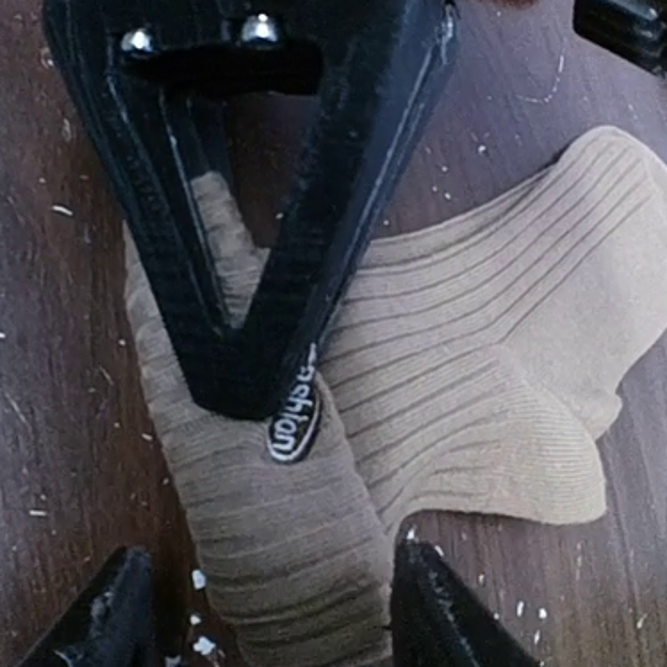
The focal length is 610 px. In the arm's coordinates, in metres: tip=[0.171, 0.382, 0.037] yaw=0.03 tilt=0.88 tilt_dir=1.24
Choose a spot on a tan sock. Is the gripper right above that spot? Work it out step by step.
Tan sock: pixel (489, 334)
Spot straight below the gripper: (256, 571)
Gap right in the image ≈ 0.077 m
Gap up in the image ≈ 0.055 m
Image right, in the arm's axes = (cos(yaw), sin(yaw)) = (cos(0.03), sin(0.03)) = (1.000, 0.030)
Image up, in the arm's axes = (-sin(yaw), cos(yaw)) = (-0.030, 1.000)
Move = gap right × image right + gap up × image up = 0.077 × (1.000, 0.030) + 0.055 × (-0.030, 1.000) = (0.075, 0.057) m
Target = tip + move = (0.171, 0.382) + (0.075, 0.057) = (0.246, 0.439) m
Length of the move = √(0.075² + 0.057²) = 0.094 m
Lined up (within 0.02 m)? 0.094 ≥ 0.02, so no
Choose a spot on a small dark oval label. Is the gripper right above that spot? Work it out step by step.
Small dark oval label: pixel (295, 425)
Spot straight below the gripper: (256, 571)
Gap right in the image ≈ 0.005 m
Gap up in the image ≈ 0.027 m
Image right, in the arm's axes = (cos(yaw), sin(yaw)) = (cos(0.03), sin(0.03)) = (1.000, 0.030)
Image up, in the arm's axes = (-sin(yaw), cos(yaw)) = (-0.030, 1.000)
Move = gap right × image right + gap up × image up = 0.005 × (1.000, 0.030) + 0.027 × (-0.030, 1.000) = (0.004, 0.027) m
Target = tip + move = (0.171, 0.382) + (0.004, 0.027) = (0.175, 0.409) m
Length of the move = √(0.004² + 0.027²) = 0.027 m
Lined up (within 0.02 m)? 0.027 ≥ 0.02, so no
